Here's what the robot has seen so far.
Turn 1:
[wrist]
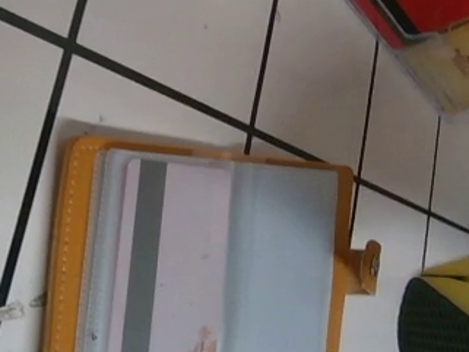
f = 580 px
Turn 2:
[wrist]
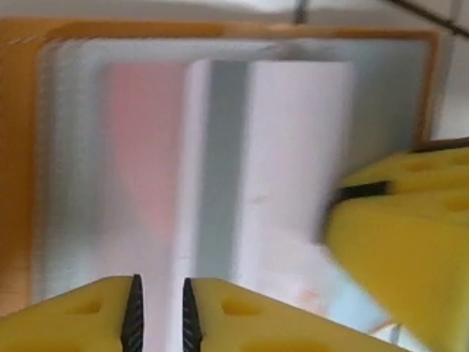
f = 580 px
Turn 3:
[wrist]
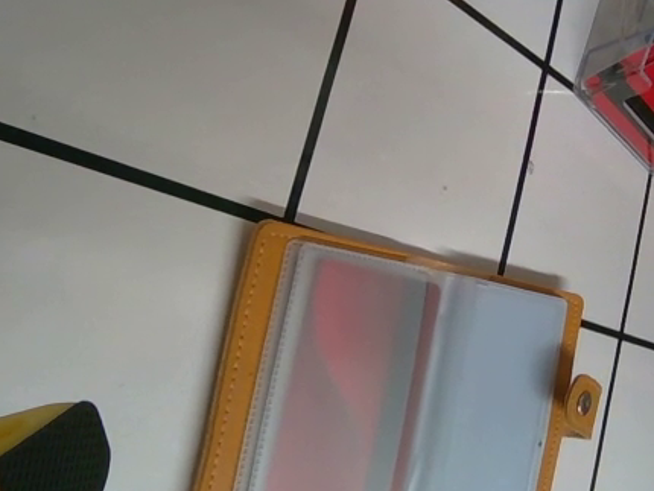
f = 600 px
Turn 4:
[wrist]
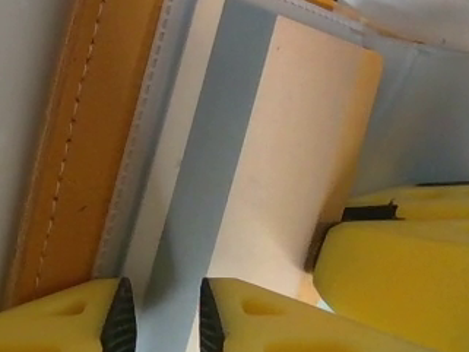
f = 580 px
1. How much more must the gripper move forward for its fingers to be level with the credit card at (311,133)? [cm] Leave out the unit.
2.9
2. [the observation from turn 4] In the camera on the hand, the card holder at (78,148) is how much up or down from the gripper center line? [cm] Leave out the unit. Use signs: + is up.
2.9
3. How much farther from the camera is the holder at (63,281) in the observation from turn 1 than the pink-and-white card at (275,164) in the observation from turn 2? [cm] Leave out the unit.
4.2
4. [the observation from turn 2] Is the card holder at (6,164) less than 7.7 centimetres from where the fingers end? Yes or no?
yes
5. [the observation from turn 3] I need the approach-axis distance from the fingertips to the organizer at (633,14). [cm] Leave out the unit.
21.6
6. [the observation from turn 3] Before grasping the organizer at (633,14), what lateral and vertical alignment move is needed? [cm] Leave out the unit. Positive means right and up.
11.0, 3.3
